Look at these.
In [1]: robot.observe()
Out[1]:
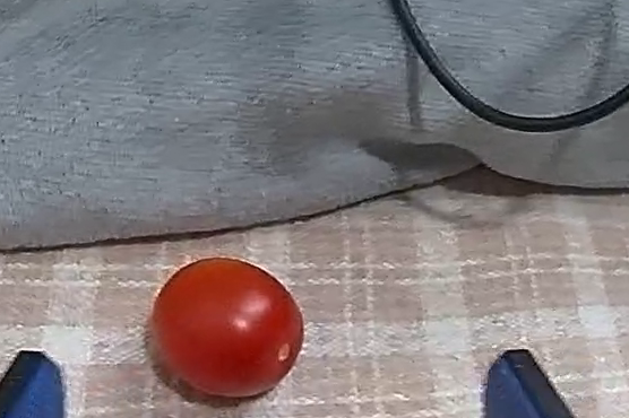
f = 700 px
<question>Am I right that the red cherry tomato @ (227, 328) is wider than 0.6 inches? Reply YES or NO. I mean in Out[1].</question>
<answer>YES</answer>
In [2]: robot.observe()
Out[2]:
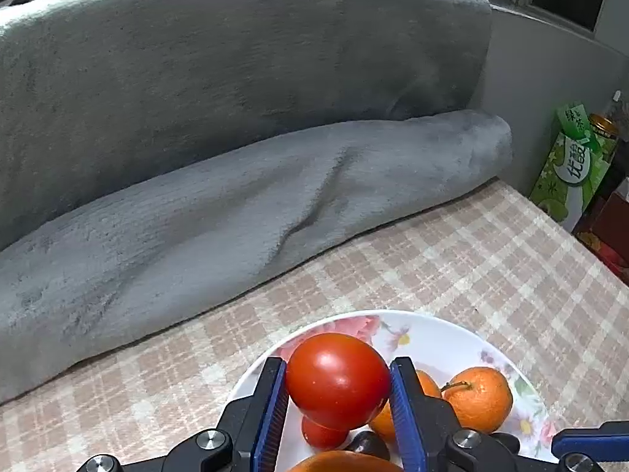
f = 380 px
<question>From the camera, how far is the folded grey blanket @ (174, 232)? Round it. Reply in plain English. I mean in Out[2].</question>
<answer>The distance between the lens and the folded grey blanket @ (174, 232) is 8 inches.</answer>
